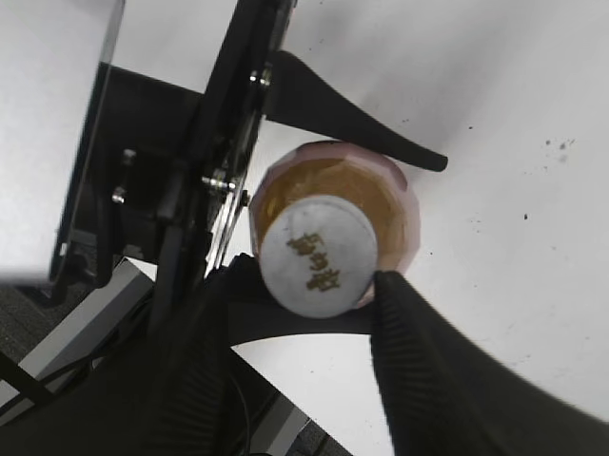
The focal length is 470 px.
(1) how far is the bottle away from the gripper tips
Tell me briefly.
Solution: Approximately 3.1 cm.
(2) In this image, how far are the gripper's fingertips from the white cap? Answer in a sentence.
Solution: It measures 2.2 cm.
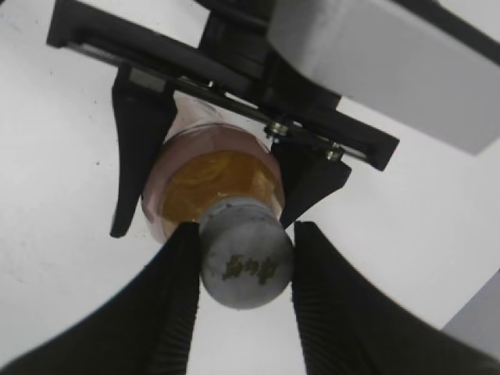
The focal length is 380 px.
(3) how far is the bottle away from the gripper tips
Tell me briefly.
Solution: Approximately 3.1 cm.
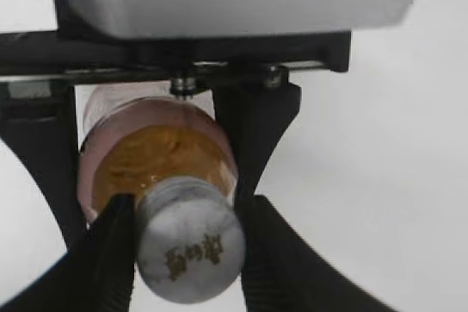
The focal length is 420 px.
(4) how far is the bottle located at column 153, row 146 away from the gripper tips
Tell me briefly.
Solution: Approximately 3.1 cm.
